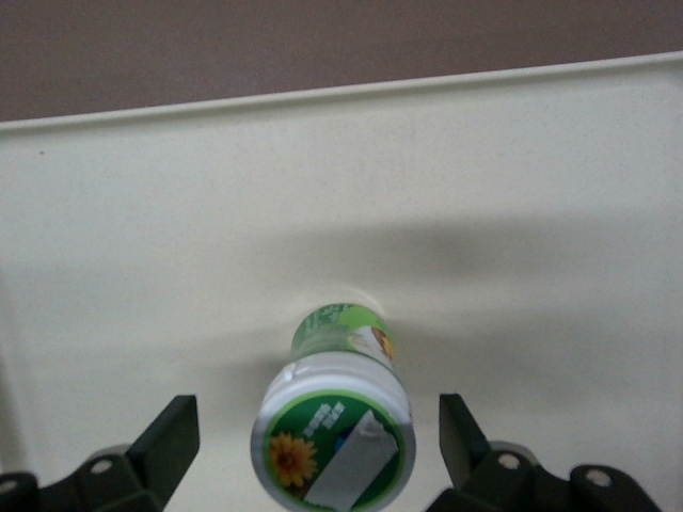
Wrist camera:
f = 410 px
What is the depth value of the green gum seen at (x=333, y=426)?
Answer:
The distance between the camera and the green gum seen at (x=333, y=426) comes out to 131 millimeters.
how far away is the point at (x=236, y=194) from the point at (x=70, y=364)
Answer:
The straight-line distance between the point at (x=70, y=364) and the point at (x=236, y=194) is 132 millimeters.
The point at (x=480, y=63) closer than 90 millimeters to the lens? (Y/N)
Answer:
N
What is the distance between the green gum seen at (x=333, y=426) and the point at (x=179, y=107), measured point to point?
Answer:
The distance separating the green gum seen at (x=333, y=426) and the point at (x=179, y=107) is roughly 161 millimeters.
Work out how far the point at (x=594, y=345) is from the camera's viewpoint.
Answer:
The image puts the point at (x=594, y=345) at a depth of 212 millimeters.
